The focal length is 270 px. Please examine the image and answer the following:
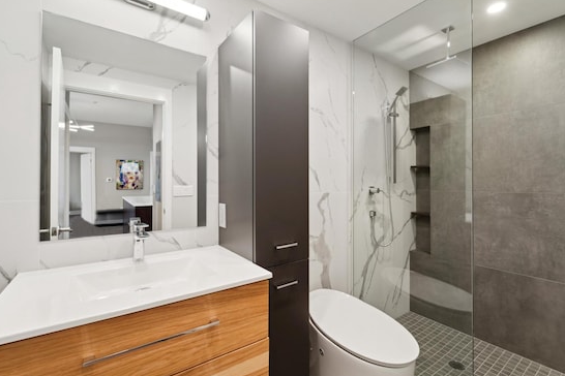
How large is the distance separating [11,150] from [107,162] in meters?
0.34

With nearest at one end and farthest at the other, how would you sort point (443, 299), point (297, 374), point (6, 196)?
1. point (6, 196)
2. point (297, 374)
3. point (443, 299)

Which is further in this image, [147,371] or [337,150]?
[337,150]

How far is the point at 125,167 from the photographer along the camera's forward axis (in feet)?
4.60

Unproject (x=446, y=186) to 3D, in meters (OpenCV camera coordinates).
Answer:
(1.04, -0.01, 1.72)

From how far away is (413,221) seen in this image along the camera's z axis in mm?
1978

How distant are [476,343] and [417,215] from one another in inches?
47.5

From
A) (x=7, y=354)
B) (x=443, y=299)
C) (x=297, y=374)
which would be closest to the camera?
(x=7, y=354)

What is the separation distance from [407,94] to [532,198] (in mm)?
1174

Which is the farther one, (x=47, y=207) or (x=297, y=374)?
(x=297, y=374)

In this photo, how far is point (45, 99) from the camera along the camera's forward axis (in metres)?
1.17

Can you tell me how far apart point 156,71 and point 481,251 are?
265cm

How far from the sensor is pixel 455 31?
1.56 meters

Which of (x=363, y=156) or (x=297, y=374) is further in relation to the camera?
(x=363, y=156)

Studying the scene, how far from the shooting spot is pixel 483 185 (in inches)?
85.6

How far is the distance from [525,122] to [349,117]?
1260 millimetres

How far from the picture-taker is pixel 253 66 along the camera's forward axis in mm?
1308

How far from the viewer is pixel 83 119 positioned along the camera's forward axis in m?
1.28

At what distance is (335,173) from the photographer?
2132 millimetres

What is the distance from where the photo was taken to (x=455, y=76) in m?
1.58

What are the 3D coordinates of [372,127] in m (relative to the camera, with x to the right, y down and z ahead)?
(0.70, -0.48, 2.12)

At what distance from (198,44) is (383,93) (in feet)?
4.44

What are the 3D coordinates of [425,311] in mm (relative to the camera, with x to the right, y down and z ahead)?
(983, 844, 1875)
